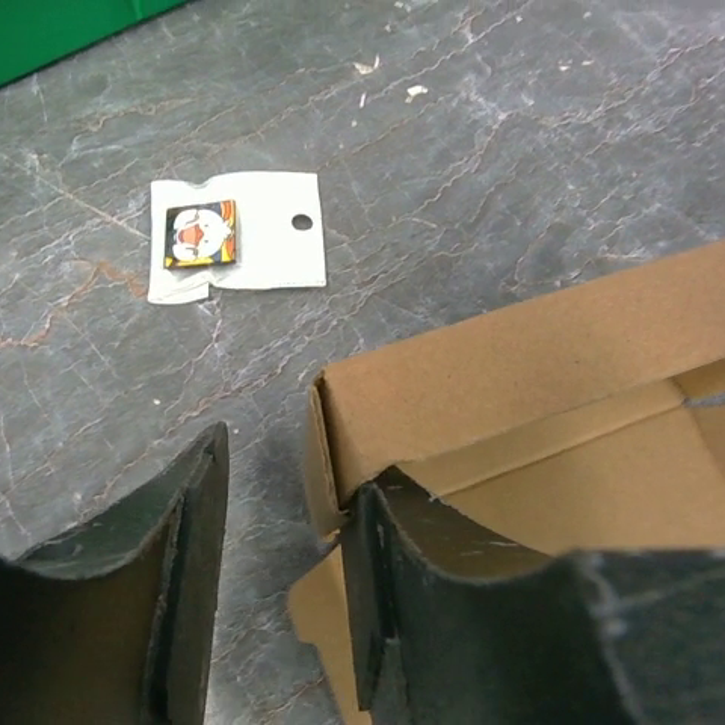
Prompt: Is the white plastic packet narrow enough to grasp if the fingers open to 39 millimeters?
A) Yes
B) No
Response: B) No

Prompt: Considering the location of the white plastic packet located at (278, 237), what displacement along the camera's left/right, up/down and forward/back would the box located at (527, 411) need to reach it?
A) 48 millimeters left; 55 millimeters down; 105 millimeters forward
B) 48 millimeters left; 55 millimeters up; 105 millimeters forward
C) 48 millimeters right; 55 millimeters down; 105 millimeters forward
D) 48 millimeters right; 55 millimeters up; 105 millimeters forward
Response: B) 48 millimeters left; 55 millimeters up; 105 millimeters forward

